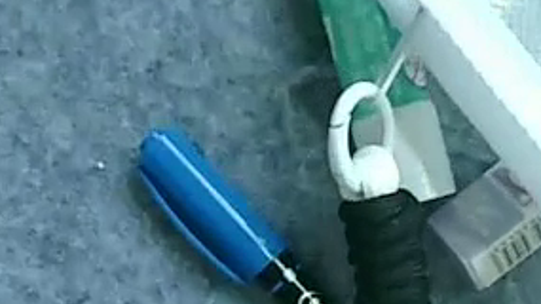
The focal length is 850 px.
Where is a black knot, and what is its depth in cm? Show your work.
Location: (386, 253)
Opposite edges: (356, 275), (425, 263)
Span in the image = √((425 − 356)² + (275 − 263)²) = 70 px
Actual span ≈ 1.5 cm
Distance from the camera = focal length × actual span ÷ span in the image = 850 × 1.5 ÷ 70 = 18.2 cm
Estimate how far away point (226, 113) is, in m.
0.21
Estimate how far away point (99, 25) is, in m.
0.20
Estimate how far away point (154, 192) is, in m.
0.20
